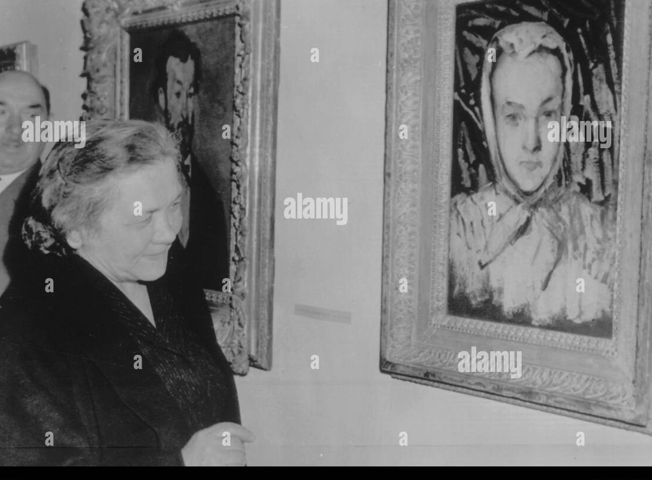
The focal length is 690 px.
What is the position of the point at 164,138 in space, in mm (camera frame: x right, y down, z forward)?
(-340, -213, 1452)

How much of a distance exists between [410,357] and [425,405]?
0.31 ft

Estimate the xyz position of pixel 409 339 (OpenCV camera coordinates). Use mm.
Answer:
(159, 189, 1321)

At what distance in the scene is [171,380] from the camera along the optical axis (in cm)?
142

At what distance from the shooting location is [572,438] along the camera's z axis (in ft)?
4.01

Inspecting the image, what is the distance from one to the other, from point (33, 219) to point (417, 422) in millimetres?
903

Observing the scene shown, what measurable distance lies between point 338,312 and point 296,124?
0.38 metres

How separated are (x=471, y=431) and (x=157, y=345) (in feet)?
2.12

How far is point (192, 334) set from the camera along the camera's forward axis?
1456 mm

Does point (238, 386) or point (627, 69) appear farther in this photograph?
point (238, 386)

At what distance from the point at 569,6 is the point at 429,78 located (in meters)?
0.26

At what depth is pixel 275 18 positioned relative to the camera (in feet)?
4.48

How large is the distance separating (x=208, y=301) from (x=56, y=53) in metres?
0.65

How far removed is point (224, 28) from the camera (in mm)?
1411

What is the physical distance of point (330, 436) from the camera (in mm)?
1385

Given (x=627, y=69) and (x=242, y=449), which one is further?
(x=242, y=449)

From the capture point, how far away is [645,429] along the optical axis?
3.76 feet

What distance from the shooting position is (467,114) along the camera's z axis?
1.26 meters

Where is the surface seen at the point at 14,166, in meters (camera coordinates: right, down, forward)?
(-0.69, -0.16, 1.52)

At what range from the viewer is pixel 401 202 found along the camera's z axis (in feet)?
4.29

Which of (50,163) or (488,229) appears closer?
(488,229)
